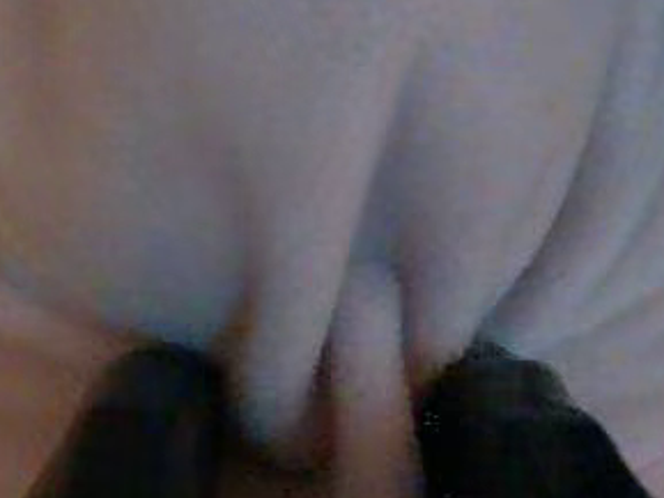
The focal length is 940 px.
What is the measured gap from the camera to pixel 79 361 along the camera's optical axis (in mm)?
95

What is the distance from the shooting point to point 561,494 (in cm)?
6.9

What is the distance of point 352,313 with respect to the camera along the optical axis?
0.081m

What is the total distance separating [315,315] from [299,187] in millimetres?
12

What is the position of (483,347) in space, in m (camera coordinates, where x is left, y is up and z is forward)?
(-0.015, -0.010, 0.093)

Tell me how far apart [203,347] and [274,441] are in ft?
0.036

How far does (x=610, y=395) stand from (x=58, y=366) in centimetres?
6.2

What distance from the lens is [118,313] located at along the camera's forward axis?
3.46 inches

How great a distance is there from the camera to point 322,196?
0.244ft

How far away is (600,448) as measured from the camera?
7.4 cm

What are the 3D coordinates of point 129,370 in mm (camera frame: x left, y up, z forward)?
(18, -11, 80)

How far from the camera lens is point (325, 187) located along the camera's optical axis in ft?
0.242

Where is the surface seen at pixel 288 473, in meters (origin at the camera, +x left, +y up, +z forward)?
(0.004, -0.021, 0.087)

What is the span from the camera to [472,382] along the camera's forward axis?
0.083 metres

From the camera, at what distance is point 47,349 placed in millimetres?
96

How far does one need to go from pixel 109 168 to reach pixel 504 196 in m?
0.034

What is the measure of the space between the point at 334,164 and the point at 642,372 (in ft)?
0.177
